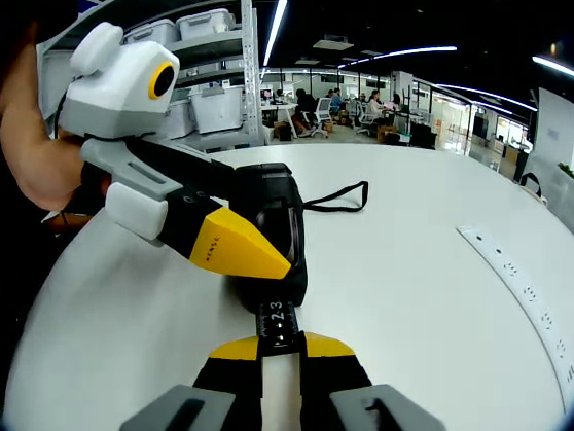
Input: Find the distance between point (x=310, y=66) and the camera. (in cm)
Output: 503.6 cm
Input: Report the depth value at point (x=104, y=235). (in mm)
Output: 231 mm
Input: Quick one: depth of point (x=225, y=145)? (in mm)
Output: 1022 mm
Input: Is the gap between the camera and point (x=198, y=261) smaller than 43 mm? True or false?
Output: false
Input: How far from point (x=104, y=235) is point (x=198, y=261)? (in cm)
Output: 25.8 cm
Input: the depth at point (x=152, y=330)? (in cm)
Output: 11.9 cm
